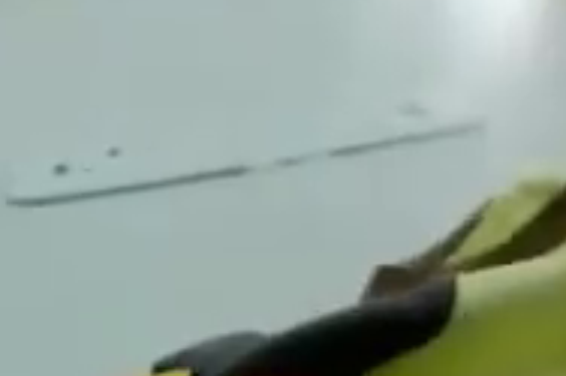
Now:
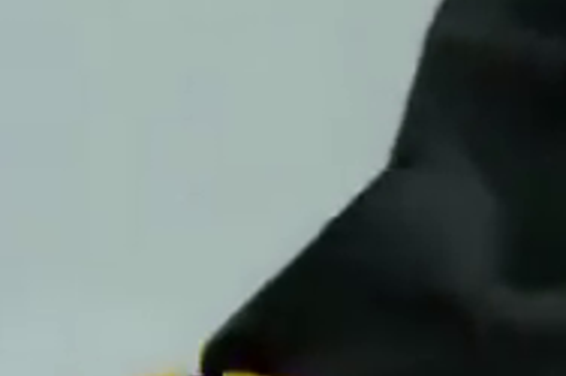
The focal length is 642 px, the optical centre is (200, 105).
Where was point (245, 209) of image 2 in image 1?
out of view
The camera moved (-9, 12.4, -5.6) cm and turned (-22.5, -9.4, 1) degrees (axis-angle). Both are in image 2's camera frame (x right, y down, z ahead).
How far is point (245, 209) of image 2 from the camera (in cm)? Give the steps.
Same point in image 1: out of view, so can't triangulate
Depth ≈ 16.0 cm
